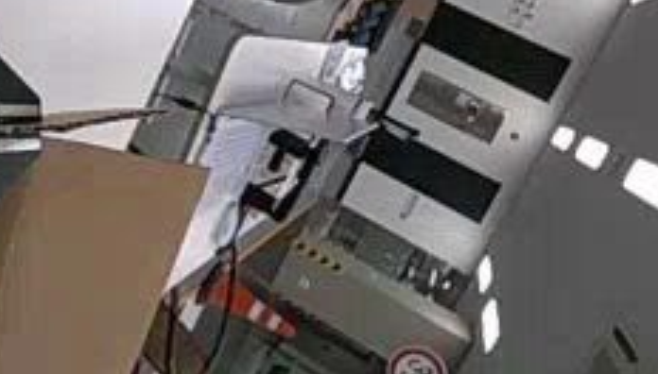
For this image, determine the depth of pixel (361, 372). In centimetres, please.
Estimated at 1313.8 cm.
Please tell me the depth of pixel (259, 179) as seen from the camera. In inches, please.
That's 57.3 in.
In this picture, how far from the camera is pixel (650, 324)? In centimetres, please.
Its depth is about 397.5 cm.
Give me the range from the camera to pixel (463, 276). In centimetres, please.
Looks like 1019.3 cm.
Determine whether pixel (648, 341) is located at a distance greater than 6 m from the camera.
no
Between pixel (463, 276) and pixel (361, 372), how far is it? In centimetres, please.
About 407.9 cm apart.
